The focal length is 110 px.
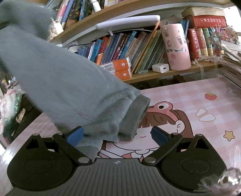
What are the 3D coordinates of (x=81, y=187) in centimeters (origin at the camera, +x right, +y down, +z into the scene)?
(-1.5, 3.7, 3.5)

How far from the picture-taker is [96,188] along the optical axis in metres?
0.036

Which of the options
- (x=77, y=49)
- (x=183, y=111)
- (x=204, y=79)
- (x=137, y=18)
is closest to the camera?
(x=183, y=111)

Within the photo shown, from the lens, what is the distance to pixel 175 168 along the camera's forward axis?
4.4 cm

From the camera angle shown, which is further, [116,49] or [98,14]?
[116,49]

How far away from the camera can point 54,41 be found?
42.0 centimetres

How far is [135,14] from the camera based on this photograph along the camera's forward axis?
381mm

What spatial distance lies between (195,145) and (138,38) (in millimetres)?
438

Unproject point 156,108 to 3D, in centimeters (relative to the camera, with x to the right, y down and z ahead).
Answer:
(10.0, 2.1, 26.8)

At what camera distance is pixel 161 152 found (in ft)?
0.198

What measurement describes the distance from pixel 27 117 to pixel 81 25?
1.839 ft

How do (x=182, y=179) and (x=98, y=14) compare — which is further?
(x=98, y=14)

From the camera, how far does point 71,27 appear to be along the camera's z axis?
0.361m

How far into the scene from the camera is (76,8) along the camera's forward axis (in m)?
0.364

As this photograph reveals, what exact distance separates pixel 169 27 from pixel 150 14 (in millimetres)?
197

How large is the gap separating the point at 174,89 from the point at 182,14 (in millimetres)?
408

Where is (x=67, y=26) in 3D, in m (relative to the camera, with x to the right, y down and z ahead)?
(-0.234, -0.353, 0.415)

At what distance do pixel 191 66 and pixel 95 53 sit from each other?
39.8 cm

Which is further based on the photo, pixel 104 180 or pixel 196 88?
pixel 196 88

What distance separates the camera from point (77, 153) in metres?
0.061

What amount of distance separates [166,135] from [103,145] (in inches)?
6.22

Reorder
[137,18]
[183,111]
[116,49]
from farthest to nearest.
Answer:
[116,49] > [137,18] > [183,111]

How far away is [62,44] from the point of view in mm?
529
